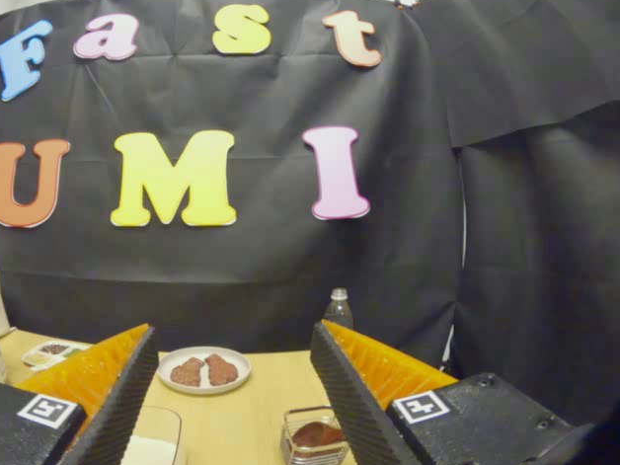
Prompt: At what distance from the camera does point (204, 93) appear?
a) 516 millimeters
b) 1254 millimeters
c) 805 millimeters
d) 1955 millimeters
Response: c

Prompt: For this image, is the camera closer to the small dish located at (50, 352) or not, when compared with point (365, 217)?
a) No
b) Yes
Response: b

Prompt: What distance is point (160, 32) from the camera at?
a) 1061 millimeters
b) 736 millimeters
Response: b

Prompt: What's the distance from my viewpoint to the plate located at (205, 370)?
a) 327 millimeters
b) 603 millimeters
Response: b

